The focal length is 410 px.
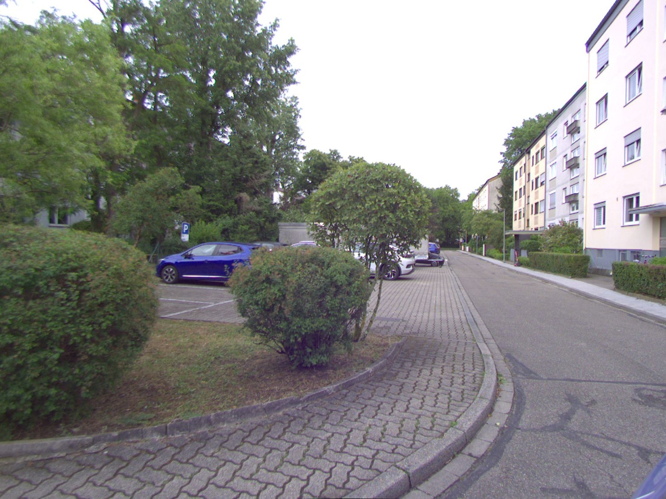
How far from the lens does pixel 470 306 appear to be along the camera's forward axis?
9875 millimetres

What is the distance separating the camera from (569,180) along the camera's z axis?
33698 mm

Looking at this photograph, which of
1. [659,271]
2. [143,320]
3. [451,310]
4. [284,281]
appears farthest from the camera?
[659,271]

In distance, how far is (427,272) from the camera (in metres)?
21.5

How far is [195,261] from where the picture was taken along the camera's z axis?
13.7 metres

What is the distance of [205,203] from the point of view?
22.8 m

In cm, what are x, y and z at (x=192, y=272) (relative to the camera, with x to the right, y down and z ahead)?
(-457, 73, 1373)

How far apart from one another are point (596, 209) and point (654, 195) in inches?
258

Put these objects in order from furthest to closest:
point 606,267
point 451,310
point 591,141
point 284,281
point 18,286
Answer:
1. point 591,141
2. point 606,267
3. point 451,310
4. point 284,281
5. point 18,286

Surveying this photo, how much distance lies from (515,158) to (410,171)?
66.8 m

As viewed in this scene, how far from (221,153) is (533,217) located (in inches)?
1458

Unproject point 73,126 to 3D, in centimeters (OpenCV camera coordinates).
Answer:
(-437, -200, 713)

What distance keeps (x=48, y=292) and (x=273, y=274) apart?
5.63ft

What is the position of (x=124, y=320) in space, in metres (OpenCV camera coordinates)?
(-3.52, 1.15, 7.16)

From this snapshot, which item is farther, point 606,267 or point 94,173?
point 94,173

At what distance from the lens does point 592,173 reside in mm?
23262

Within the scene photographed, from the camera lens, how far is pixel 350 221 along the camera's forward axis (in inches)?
260

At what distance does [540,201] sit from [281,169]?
28.9 meters

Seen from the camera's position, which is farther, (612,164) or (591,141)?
(591,141)

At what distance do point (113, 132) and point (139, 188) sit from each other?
7980mm

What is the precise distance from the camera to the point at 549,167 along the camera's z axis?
3986 cm

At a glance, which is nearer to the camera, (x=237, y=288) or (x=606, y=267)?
(x=237, y=288)

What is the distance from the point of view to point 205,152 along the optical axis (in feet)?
93.6
